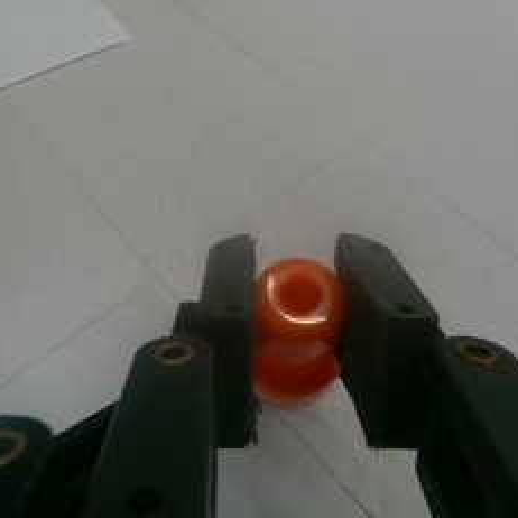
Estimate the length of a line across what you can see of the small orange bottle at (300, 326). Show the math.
Actual size: about 3.2 cm
Edges: (300, 258), (300, 404)
Apparent size = 404 - 258 = 146 px
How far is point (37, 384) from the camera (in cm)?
12.6
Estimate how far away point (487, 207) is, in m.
0.165
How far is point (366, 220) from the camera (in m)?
0.159
